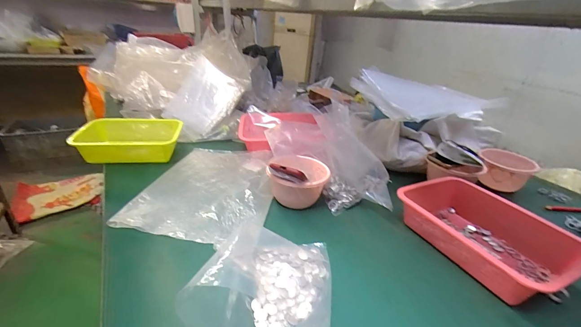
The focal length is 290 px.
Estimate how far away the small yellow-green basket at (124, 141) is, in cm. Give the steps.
Endpoints: (66, 140), (177, 140)
True size ~ 33.5 cm
Size in pixels = 177 - 66 = 111 px
Distance = focal length * true size / size in pixels = 290 * 33.5 / 111 = 87.5 cm
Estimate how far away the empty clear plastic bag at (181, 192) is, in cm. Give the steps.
Endpoints: (111, 217), (262, 225)
True size ~ 39.1 cm
Size in pixels = sqrt((262 - 111)**2 + (225 - 217)**2) = 151 px
Distance = focal length * true size / size in pixels = 290 * 39.1 / 151 = 75.1 cm
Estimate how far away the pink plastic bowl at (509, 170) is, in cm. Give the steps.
Endpoints: (478, 153), (538, 171)
True size ~ 18.3 cm
Size in pixels = sqrt((538 - 478)**2 + (171 - 153)**2) = 63 px
Distance = focal length * true size / size in pixels = 290 * 18.3 / 63 = 84.2 cm
